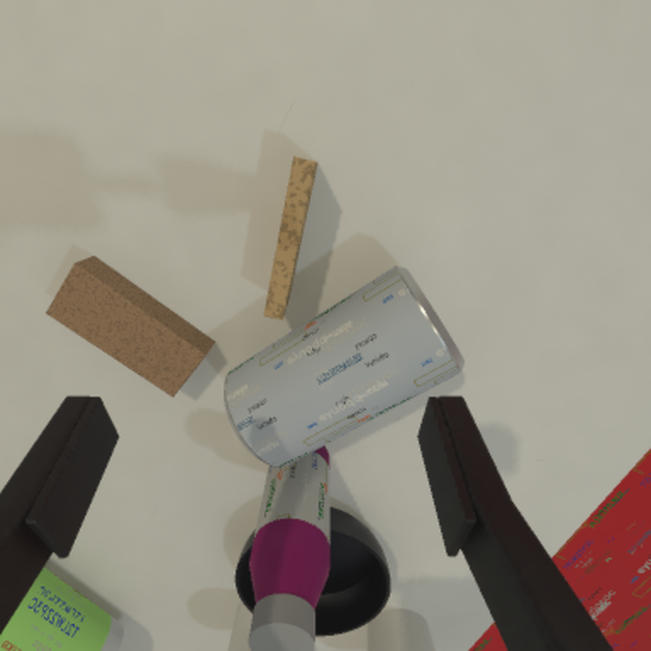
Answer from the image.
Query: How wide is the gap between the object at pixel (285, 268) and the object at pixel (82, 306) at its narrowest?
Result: 5.1 centimeters
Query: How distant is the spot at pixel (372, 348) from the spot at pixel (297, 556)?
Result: 11.2 centimeters
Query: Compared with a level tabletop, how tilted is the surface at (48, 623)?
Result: 73 deg
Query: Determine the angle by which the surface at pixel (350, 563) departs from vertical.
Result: 90 deg
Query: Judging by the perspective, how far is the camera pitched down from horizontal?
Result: 68 deg
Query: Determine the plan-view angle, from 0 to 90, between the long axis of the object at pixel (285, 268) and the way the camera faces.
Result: 12 deg
